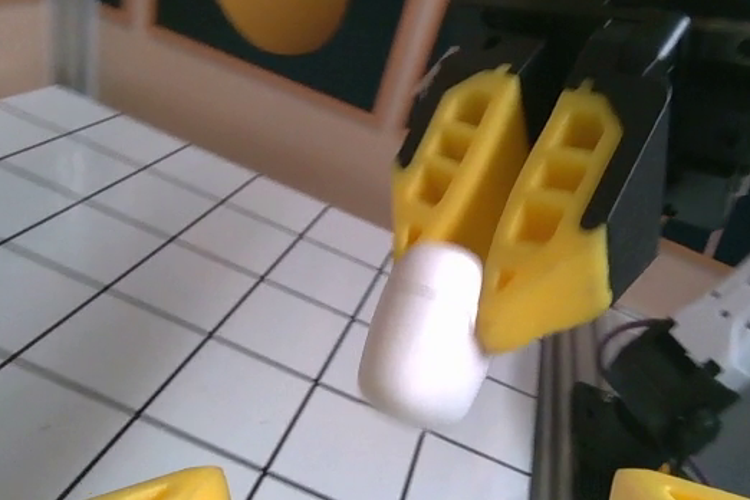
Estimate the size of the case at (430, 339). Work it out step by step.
Physical size ≈ 4.3 cm
Opposite edges: (408, 423), (456, 246)
Size in pixels = √((456 - 408)² + (423 - 246)²) = 183 px
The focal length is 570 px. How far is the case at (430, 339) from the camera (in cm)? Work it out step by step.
Distance = focal length · physical size / size in pixels = 570 · 4.3 / 183 = 13.4 cm
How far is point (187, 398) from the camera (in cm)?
42.8
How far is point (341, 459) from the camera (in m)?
0.432
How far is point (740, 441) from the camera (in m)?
0.624
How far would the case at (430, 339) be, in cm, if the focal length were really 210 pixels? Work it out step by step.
Distance = focal length · physical size / size in pixels = 210 · 4.3 / 183 = 4.9 cm
